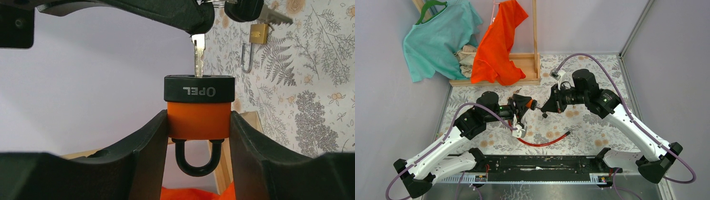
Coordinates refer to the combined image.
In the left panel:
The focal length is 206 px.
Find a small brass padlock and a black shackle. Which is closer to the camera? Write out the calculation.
Small brass padlock: pixel (255, 40), depth: about 50.2 cm
Black shackle: pixel (195, 159), depth: about 70.0 cm
Depths: 50.2 < 70.0
Closer: small brass padlock
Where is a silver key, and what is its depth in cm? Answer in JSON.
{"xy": [198, 56], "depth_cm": 13.1}
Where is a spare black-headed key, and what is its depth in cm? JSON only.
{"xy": [245, 3], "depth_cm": 12.9}
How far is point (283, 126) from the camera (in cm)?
45.4
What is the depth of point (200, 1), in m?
0.128
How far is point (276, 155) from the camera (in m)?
0.071
